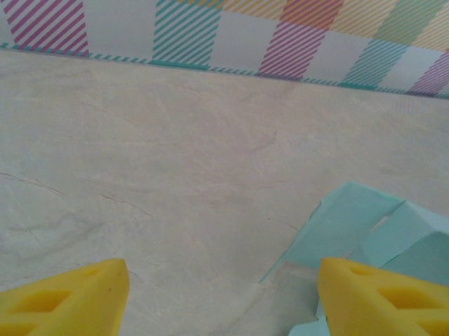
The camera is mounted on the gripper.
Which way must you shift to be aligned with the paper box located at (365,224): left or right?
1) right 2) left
1
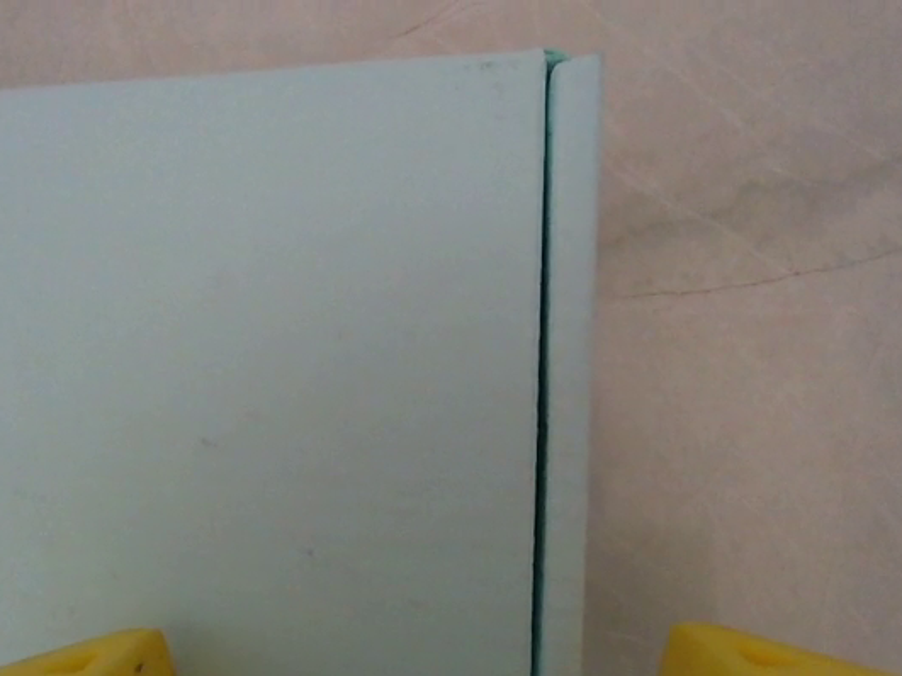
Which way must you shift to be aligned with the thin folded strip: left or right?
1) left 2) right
2
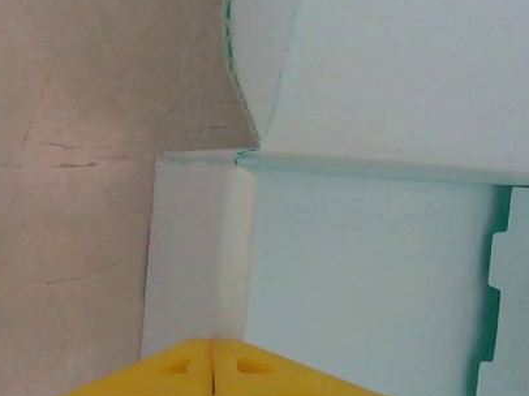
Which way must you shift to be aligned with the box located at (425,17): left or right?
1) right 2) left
1
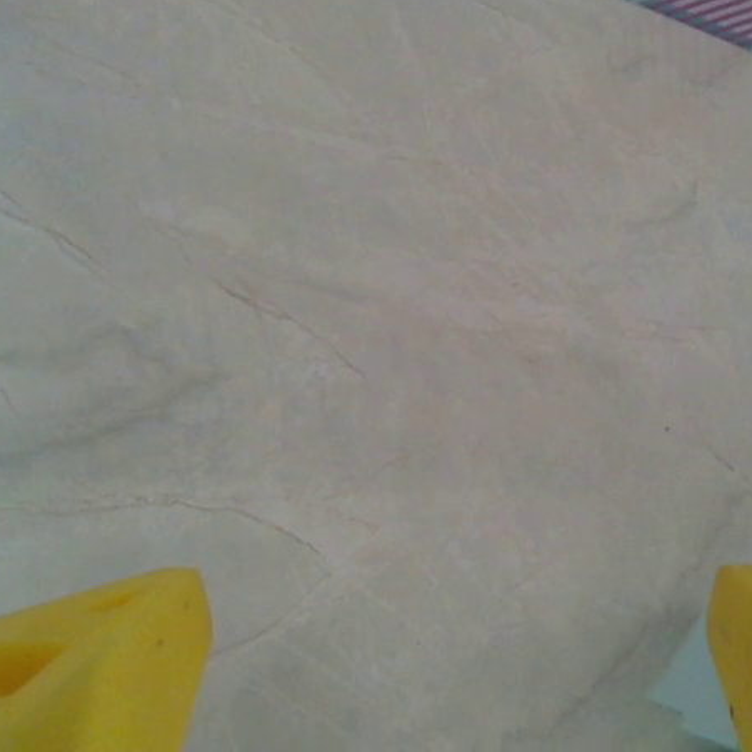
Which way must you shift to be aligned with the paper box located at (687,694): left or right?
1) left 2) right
2
